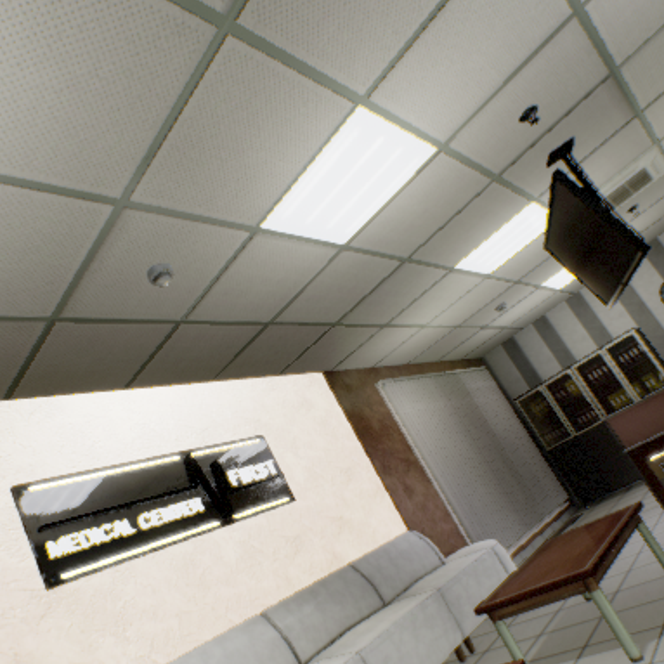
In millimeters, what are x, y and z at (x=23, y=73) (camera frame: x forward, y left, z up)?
(2179, 1163, 947)

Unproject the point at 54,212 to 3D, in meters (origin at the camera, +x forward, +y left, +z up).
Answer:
(2.77, 1.37, 0.57)

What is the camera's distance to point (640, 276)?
31.7 feet

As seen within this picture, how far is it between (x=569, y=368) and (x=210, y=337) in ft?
23.4

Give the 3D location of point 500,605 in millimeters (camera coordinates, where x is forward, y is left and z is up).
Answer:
(3245, -1027, -1683)

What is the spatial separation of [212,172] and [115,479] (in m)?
2.41

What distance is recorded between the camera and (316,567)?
4.94m

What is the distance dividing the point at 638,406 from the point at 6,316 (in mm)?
6434

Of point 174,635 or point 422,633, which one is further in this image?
point 422,633

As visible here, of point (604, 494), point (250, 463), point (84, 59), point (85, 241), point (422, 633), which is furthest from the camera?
point (604, 494)

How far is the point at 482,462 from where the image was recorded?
8275 mm

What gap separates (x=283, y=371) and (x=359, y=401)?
1376 millimetres

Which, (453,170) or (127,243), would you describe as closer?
(127,243)

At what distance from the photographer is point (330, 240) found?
436 centimetres

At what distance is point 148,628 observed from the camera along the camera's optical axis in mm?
3544

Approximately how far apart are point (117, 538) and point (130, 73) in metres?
2.97

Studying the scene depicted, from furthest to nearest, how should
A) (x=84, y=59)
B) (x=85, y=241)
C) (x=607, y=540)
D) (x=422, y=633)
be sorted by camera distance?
(x=422, y=633)
(x=607, y=540)
(x=85, y=241)
(x=84, y=59)

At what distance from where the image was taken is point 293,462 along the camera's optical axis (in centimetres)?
564

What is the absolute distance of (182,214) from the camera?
129 inches

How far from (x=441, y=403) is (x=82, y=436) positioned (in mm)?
5650

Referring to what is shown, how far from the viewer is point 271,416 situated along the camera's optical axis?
19.2 ft

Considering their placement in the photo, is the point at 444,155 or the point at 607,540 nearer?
the point at 607,540

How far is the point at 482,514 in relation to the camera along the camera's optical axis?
734 cm
